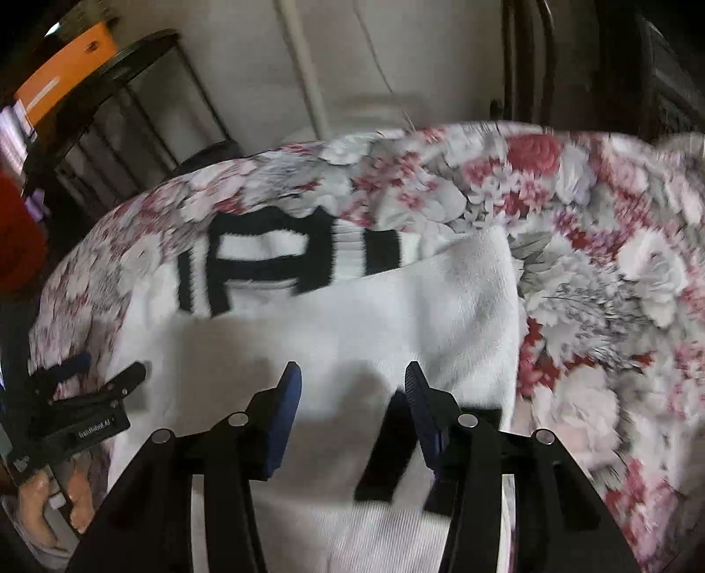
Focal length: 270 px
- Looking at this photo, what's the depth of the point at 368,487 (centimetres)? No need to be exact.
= 12
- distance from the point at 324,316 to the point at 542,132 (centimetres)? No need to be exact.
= 26
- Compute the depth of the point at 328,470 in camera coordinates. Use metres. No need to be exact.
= 0.13
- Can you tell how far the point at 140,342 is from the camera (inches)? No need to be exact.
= 8
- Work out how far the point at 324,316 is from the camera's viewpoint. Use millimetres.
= 172
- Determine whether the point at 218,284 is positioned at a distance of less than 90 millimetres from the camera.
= no
